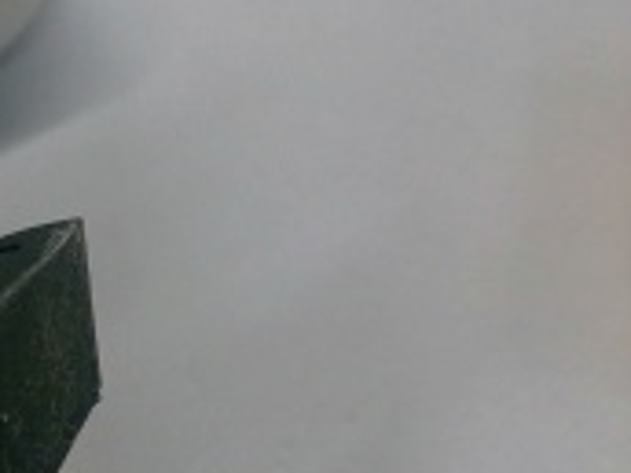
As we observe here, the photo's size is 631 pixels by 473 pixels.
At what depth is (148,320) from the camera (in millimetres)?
197

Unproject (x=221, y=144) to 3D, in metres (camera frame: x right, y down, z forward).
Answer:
(-0.026, -0.025, 0.225)

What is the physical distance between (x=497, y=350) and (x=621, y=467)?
0.041 meters

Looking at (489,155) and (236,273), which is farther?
(489,155)

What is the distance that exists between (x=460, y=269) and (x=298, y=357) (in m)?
0.050

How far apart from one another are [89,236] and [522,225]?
0.116 meters

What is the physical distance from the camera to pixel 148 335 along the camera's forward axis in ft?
0.641

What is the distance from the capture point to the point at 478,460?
0.184 meters

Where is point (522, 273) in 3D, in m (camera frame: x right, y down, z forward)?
(0.055, 0.010, 0.211)

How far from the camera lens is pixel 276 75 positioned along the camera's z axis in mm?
239

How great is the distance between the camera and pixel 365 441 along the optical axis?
0.606ft

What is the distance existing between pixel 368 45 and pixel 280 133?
4.3 centimetres

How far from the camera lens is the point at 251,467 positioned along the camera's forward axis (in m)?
0.180

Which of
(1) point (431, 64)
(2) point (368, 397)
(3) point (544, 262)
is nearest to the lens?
(2) point (368, 397)

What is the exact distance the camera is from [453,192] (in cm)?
22.2

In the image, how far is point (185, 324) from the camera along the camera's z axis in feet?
0.647

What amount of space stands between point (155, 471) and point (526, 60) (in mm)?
164

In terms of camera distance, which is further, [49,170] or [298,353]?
[49,170]

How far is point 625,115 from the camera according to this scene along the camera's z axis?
0.788 feet

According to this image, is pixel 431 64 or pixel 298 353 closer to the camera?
pixel 298 353

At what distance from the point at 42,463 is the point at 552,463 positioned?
0.433 ft

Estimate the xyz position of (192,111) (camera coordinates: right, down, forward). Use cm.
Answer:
(-3.5, -3.5, 23.0)

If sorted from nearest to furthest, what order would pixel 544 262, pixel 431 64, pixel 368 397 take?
pixel 368 397 < pixel 544 262 < pixel 431 64
